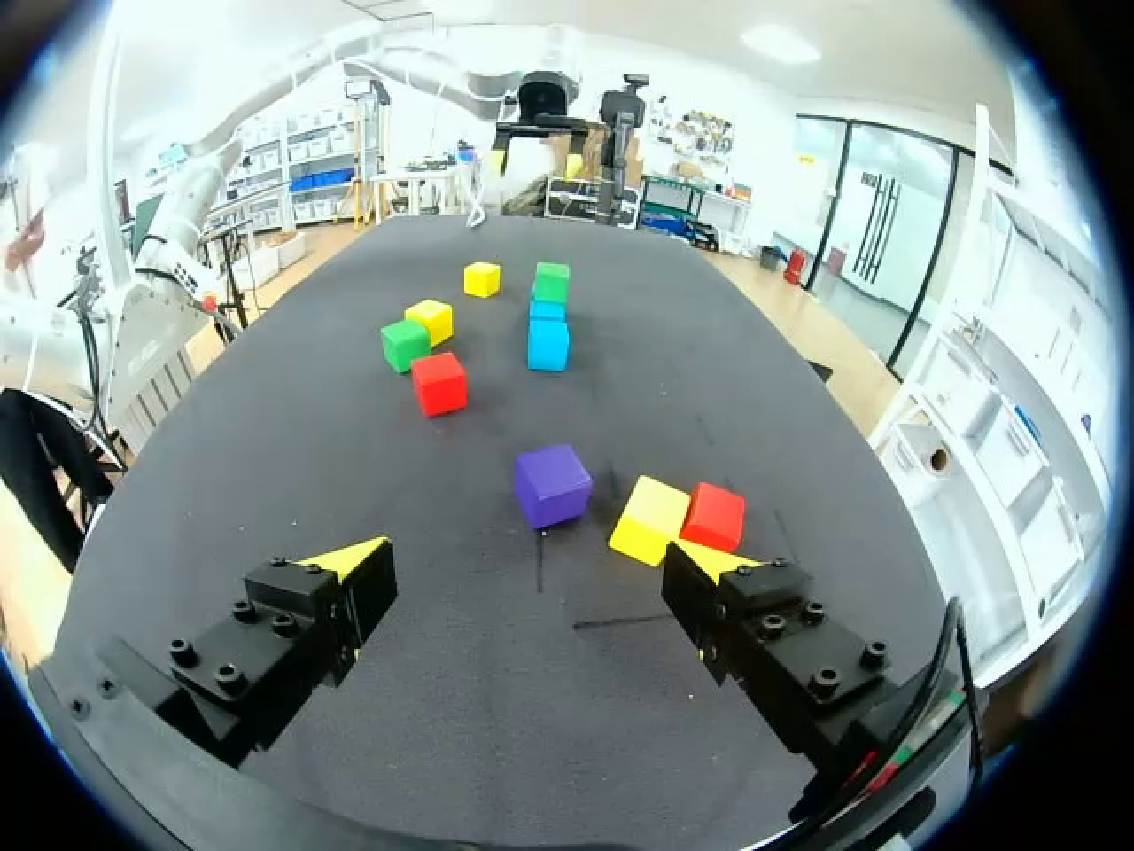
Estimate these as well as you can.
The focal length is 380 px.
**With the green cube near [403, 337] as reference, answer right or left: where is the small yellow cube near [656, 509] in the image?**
Right.

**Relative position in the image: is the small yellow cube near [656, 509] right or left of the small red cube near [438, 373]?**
Right.

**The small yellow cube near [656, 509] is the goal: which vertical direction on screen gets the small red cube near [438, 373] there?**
Down.

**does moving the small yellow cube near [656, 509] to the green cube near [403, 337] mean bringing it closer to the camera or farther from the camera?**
Farther.

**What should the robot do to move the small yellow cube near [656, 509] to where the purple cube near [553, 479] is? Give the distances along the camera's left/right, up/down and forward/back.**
Left 4.9 cm; up 1.4 cm; forward 1.0 cm.

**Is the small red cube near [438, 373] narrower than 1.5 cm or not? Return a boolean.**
False

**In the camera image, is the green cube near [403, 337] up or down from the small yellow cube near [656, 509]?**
Up.

